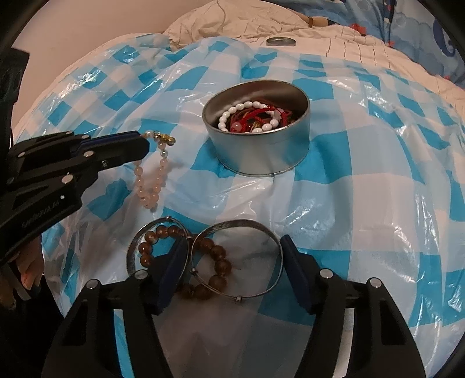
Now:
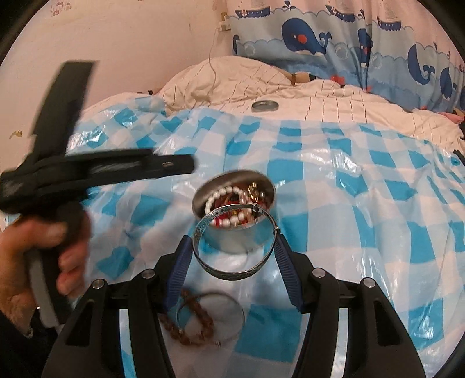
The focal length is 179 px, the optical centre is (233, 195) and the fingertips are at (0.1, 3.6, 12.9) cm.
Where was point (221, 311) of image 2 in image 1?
[244, 246]
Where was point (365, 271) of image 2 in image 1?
[418, 209]
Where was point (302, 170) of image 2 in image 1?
[331, 91]
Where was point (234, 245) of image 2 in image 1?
[257, 166]
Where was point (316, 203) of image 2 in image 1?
[355, 122]
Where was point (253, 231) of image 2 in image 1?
[281, 148]
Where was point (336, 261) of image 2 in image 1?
[387, 189]
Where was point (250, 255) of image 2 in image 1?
[278, 178]
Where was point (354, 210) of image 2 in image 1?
[399, 139]
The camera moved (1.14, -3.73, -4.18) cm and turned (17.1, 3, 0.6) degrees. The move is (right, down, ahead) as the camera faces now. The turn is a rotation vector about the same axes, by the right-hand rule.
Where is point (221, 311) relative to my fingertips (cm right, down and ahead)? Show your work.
Match in image 1: (244, 246)
Lens distortion: too large to triangulate
Depth by eye: about 14.7 cm
Right of the camera: about -1.1 cm
Down from the camera: about 11.2 cm
From the fingertips = (right, down, depth) - fingertips = (-1.1, 11.2, 14.7) - (0.1, 3.6, 12.9) = (-1.2, 7.6, 1.8) cm
Would closing now pinch that exact spot? no
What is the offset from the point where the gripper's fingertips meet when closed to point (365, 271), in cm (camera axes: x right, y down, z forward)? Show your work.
Match in image 1: (418, 209)
Lens distortion: too large to triangulate
Depth by eye: about 12.3 cm
Right of the camera: about 12.4 cm
Down from the camera: about 7.1 cm
From the fingertips = (right, down, depth) - fingertips = (12.4, 7.1, 12.3) - (0.1, 3.6, 12.9) = (12.3, 3.5, -0.6) cm
Would closing now pinch that exact spot? no
